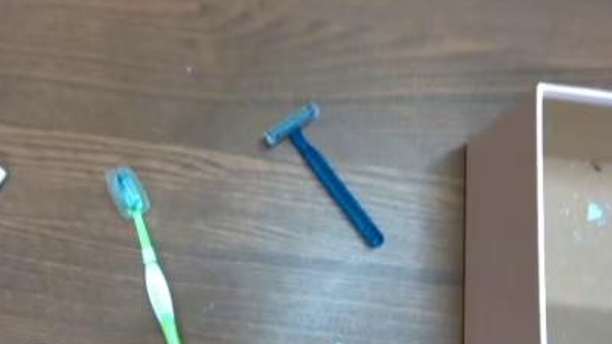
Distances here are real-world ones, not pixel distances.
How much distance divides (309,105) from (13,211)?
0.720 ft

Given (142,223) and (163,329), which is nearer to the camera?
(163,329)

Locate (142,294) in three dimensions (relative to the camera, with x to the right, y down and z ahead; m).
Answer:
(-0.110, 0.083, 0.331)

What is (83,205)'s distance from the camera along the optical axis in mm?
345

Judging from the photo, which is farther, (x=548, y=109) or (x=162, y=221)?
(x=162, y=221)

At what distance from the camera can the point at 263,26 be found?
40.1cm

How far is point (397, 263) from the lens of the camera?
0.355 metres

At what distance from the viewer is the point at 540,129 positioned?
283 mm

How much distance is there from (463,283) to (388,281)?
0.055 meters

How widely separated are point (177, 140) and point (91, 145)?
0.061 m

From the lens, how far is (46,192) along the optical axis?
34.5 centimetres

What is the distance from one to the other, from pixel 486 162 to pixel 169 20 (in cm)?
26.0

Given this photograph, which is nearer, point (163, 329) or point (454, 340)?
point (163, 329)

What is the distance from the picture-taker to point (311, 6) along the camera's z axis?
41.1cm

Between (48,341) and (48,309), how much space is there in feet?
0.068

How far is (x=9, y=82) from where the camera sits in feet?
1.201

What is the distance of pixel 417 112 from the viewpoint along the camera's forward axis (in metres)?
0.392

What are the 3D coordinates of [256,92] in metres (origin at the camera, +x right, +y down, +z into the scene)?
(-0.038, -0.060, 0.383)

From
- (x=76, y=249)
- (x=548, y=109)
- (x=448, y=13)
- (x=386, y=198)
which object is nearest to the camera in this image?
(x=548, y=109)

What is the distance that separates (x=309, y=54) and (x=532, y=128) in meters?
0.181

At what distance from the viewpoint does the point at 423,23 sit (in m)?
0.417

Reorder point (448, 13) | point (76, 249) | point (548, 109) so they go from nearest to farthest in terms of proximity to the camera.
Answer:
point (548, 109) < point (76, 249) < point (448, 13)

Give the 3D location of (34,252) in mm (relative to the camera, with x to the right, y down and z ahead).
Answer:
(-184, 55, 332)
